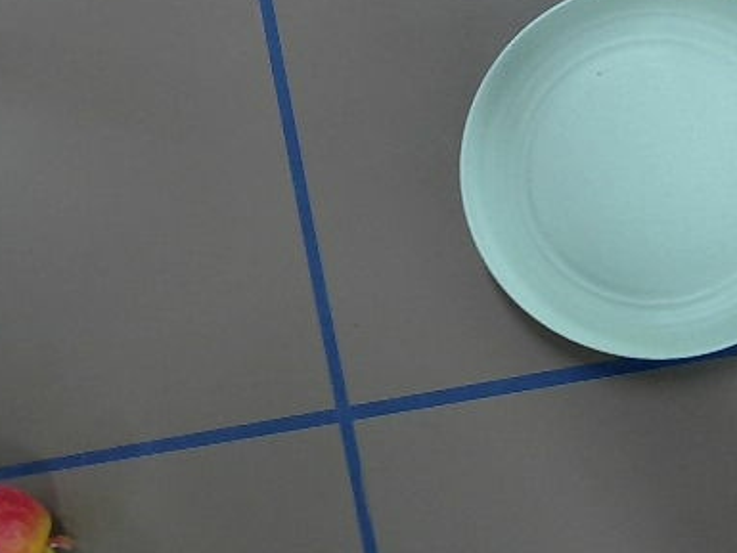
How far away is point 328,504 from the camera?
2.016ft

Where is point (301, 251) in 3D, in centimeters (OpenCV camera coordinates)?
(-4.6, -1.7, 61.7)

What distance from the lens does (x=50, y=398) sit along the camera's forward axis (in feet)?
2.253

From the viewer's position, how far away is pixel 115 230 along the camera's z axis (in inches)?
26.17

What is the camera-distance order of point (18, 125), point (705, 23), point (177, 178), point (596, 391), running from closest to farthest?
1. point (705, 23)
2. point (596, 391)
3. point (177, 178)
4. point (18, 125)

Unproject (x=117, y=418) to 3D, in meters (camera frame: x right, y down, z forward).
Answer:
(-0.183, 0.103, 0.668)

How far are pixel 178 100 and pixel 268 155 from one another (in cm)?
8.3

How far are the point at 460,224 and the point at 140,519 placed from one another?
319mm

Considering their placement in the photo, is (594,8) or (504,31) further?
(504,31)

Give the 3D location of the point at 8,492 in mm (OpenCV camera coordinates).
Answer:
(-253, 152, 652)

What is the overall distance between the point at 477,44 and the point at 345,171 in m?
0.123

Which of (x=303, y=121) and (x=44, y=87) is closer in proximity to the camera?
(x=303, y=121)

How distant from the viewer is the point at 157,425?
657 mm

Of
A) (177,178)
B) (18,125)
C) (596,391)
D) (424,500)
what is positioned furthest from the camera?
(18,125)

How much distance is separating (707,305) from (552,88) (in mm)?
164

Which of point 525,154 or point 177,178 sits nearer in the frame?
point 525,154

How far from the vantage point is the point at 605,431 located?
0.552 meters

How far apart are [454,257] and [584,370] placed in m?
0.111

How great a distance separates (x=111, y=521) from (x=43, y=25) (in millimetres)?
376

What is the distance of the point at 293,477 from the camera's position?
0.623 metres

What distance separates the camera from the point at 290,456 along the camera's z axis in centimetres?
62.3

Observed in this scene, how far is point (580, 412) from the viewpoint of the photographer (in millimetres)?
557

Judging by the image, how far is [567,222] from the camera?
1.800 ft
